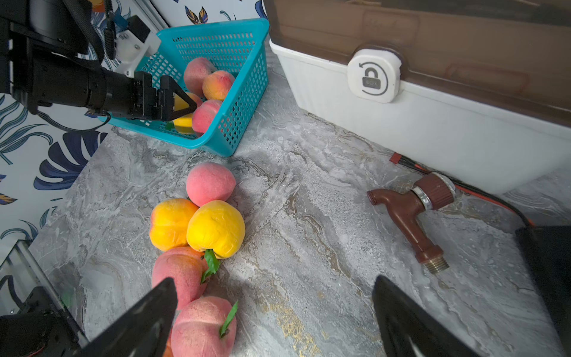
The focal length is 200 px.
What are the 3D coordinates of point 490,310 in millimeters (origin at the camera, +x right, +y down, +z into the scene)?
(219, 129, 204)

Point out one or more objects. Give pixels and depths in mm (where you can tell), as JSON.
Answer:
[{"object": "red-black cable", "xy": [463, 188]}, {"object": "brown tap", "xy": [410, 213], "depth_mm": 240}]

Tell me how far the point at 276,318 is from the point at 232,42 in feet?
1.560

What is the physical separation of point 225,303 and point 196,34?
50.3 centimetres

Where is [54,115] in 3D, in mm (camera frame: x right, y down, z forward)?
(-605, -150, 542)

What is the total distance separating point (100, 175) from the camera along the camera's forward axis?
1.750ft

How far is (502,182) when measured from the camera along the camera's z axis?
8.18 inches

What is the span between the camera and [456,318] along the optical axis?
210mm

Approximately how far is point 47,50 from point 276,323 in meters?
0.430

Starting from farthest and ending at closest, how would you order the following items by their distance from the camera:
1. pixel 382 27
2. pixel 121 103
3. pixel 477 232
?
1. pixel 121 103
2. pixel 477 232
3. pixel 382 27

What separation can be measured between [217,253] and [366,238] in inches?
8.02

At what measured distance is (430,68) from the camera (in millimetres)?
167

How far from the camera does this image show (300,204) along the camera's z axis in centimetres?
31.4

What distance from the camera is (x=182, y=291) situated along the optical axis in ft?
0.837

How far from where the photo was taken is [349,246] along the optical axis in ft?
0.883

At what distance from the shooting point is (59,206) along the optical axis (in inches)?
21.35

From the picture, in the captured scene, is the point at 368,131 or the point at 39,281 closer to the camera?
the point at 368,131

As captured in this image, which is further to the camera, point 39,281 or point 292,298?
point 39,281
